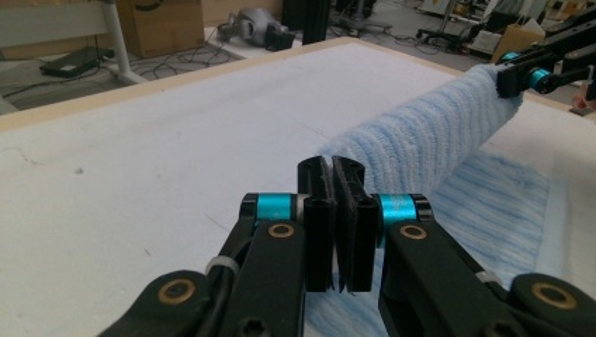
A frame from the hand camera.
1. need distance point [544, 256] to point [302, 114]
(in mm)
239mm
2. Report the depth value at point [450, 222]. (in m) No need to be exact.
0.22m
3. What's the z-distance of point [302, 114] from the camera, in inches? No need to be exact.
13in
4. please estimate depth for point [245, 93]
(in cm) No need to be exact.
36cm
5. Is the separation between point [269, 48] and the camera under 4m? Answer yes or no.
yes
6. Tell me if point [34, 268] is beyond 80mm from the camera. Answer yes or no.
yes
